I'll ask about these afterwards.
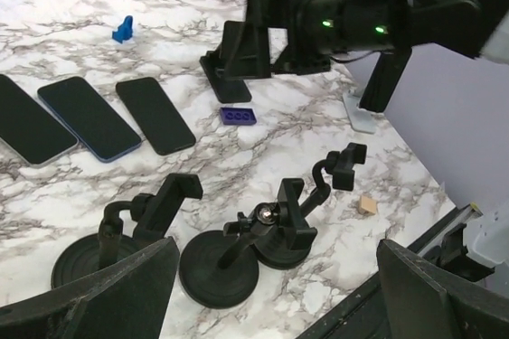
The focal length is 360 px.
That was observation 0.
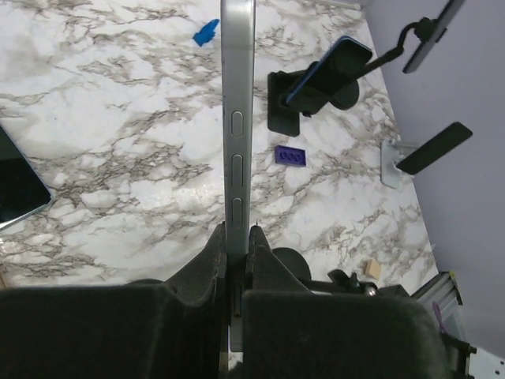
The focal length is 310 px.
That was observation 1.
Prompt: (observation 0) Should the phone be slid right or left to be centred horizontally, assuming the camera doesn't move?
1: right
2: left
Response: 1

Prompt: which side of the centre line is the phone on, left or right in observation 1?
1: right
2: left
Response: 1

